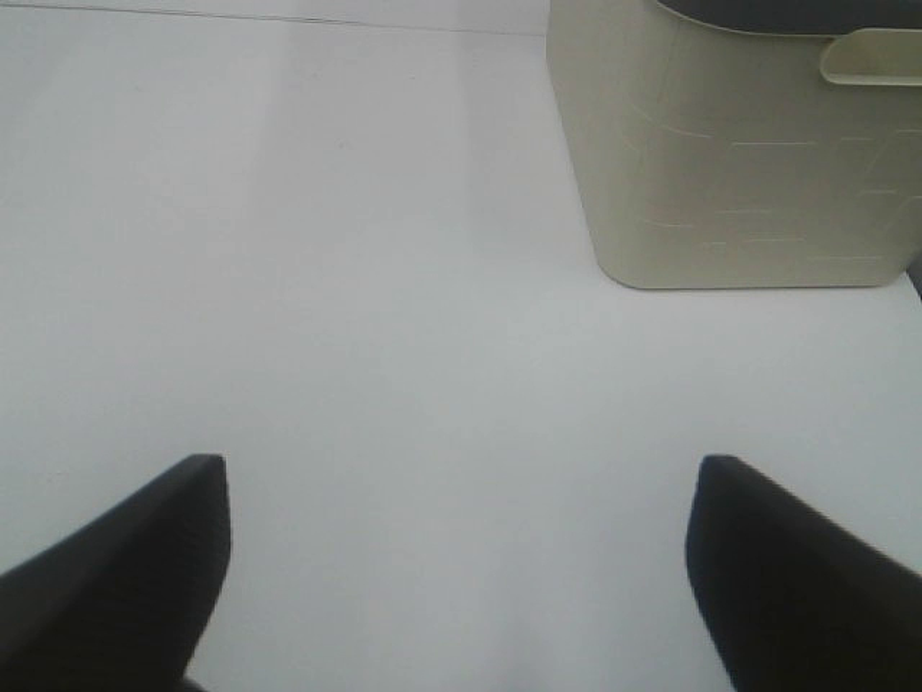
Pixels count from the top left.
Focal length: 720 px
remaining stroke from the fingertips to the cream box at pixel (721, 160):
297mm
the cream box at pixel (721, 160) lateral displacement from the fingertips:
148mm to the right
